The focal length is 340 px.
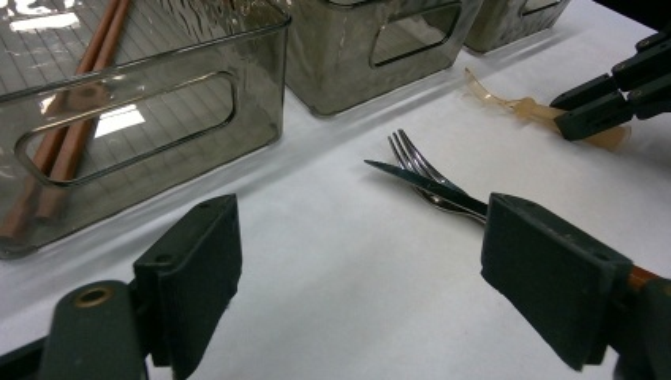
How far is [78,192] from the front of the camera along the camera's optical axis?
0.144 meters

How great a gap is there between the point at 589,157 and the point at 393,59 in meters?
0.163

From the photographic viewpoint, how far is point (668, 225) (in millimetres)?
219

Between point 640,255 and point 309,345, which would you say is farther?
point 640,255

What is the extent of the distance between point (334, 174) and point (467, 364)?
11.8 centimetres

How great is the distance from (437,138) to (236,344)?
0.588 ft

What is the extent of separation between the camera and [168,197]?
179 mm

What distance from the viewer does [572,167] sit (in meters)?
0.241

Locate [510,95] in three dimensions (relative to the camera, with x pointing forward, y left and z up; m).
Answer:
(0.285, -0.148, 0.078)

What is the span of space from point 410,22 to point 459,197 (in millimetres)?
126

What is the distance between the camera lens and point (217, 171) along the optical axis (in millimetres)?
194

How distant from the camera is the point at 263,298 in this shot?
15.5 centimetres

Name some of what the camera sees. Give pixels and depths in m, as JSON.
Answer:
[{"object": "fork", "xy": [407, 151], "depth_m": 0.216}, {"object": "knife blade", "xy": [428, 184], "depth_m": 0.198}]

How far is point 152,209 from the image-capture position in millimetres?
174

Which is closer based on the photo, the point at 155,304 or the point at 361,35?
the point at 155,304

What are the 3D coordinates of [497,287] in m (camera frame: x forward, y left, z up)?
(0.093, -0.045, -0.027)

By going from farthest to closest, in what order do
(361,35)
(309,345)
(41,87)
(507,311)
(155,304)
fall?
(361,35) → (507,311) → (309,345) → (41,87) → (155,304)

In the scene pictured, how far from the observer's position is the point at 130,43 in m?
0.250
